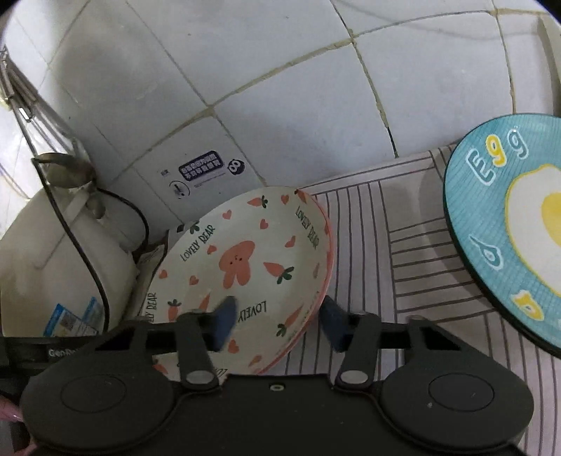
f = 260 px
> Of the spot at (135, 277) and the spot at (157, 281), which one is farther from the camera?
spot at (135, 277)
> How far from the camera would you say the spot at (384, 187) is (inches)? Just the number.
8.0
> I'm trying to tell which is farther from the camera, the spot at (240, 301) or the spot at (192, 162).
spot at (192, 162)
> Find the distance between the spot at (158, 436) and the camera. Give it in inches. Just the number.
1.4
